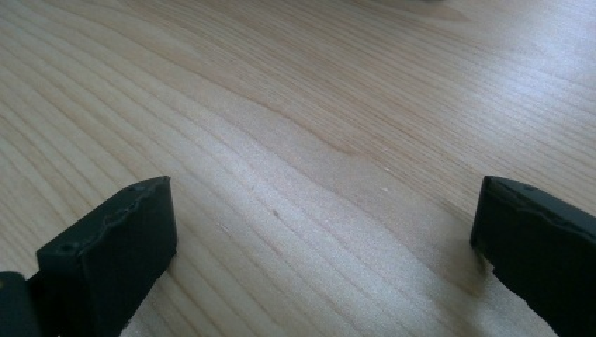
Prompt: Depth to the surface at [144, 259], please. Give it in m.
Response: 0.068 m

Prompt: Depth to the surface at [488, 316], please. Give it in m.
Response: 0.086 m

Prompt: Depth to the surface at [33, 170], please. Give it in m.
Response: 0.108 m

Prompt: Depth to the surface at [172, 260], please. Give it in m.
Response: 0.093 m

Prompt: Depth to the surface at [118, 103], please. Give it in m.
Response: 0.122 m

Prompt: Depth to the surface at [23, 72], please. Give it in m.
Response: 0.130 m

